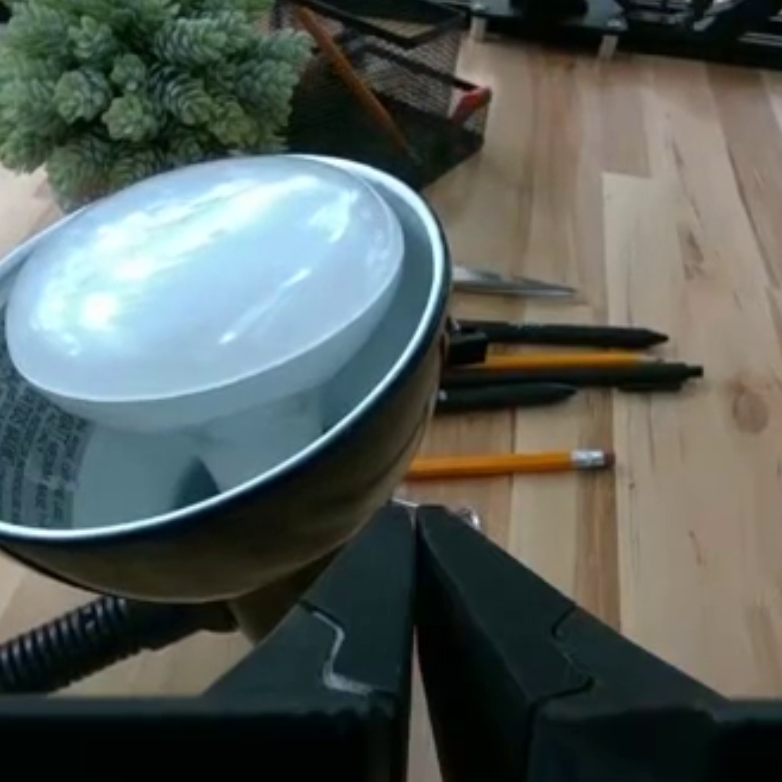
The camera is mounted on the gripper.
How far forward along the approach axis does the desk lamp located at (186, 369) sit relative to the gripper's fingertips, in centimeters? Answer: approx. 5.0 cm
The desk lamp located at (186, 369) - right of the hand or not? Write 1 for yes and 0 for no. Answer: 0
